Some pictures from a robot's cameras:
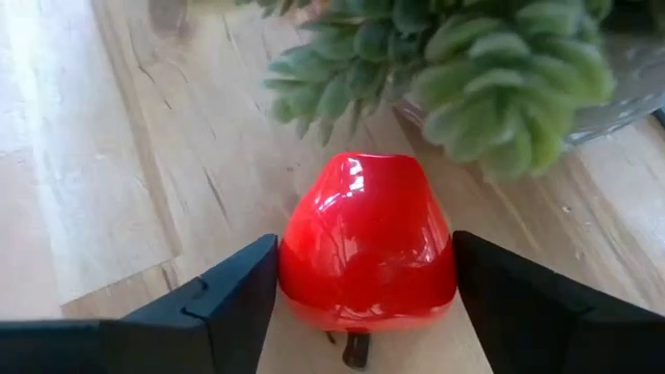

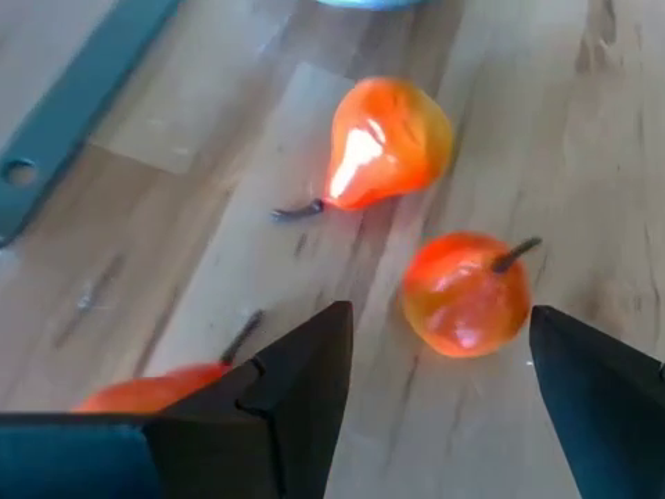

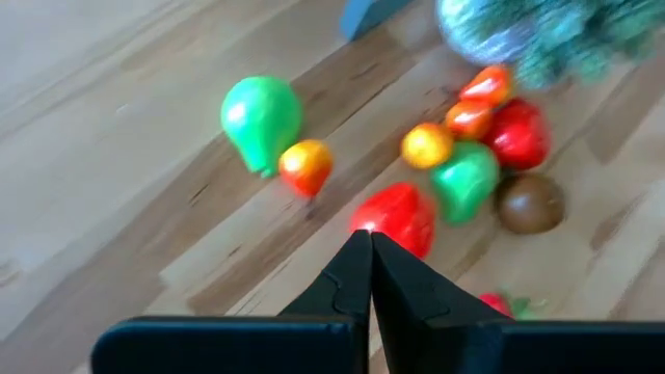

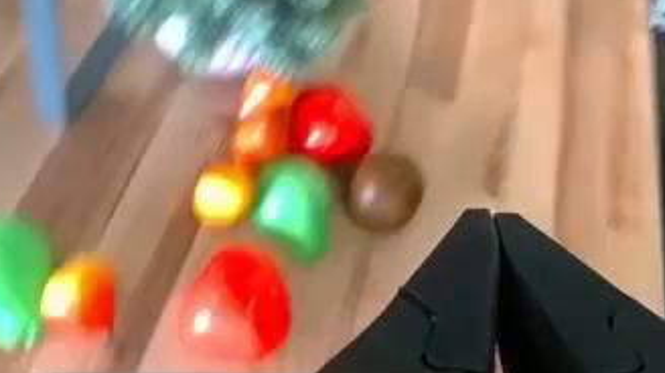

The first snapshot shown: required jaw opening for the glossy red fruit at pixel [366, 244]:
0.050 m
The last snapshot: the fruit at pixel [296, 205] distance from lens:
0.369 m
